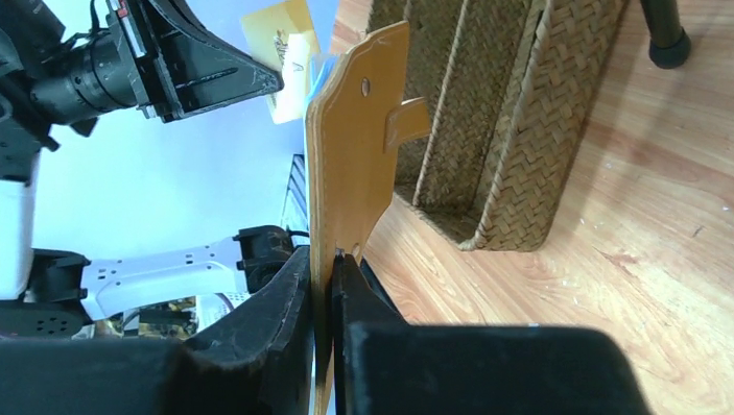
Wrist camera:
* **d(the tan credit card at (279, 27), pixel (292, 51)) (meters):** 0.020
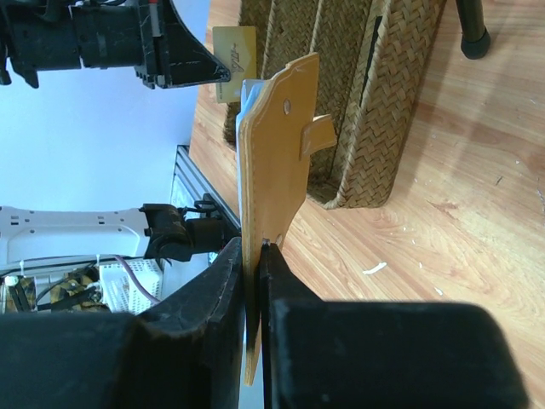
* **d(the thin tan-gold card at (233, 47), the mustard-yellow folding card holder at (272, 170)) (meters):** 0.349
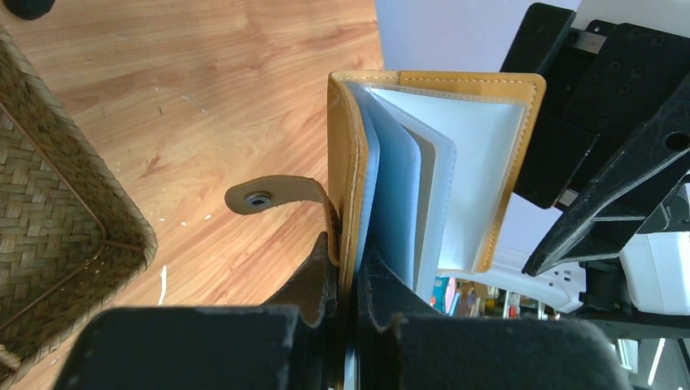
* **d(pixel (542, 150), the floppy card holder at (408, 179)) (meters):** 0.142
